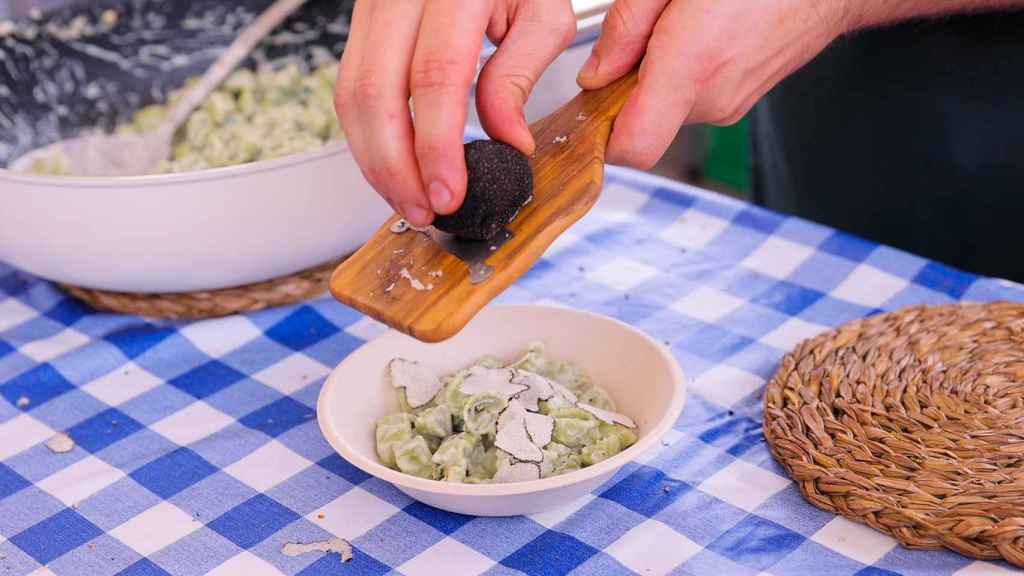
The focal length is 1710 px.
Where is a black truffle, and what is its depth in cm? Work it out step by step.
Pixel: (489, 191)
Endpoints: (463, 237), (513, 148)
Apparent span = √((513 - 463)² + (237 - 148)²) = 102 px
Physical span ≈ 3.9 cm
Distance = focal length × physical span / apparent span = 1710 × 3.9 / 102 = 65.4 cm
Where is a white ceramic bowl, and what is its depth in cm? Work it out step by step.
Pixel: (507, 339)
Endpoints: (320, 419), (682, 376)
Apparent span = √((682 - 320)² + (419 - 376)²) = 365 px
Physical span ≈ 15.4 cm
Distance = focal length × physical span / apparent span = 1710 × 15.4 / 365 = 72.1 cm
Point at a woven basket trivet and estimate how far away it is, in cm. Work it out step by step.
Pixel: (213, 297)
Endpoints: (70, 293), (326, 287)
Apparent span = √((326 - 70)² + (293 - 287)²) = 256 px
Physical span ≈ 12.7 cm
Distance = focal length × physical span / apparent span = 1710 × 12.7 / 256 = 84.8 cm
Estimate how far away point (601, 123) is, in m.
0.697
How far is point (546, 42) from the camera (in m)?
0.703
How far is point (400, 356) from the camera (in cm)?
73.7
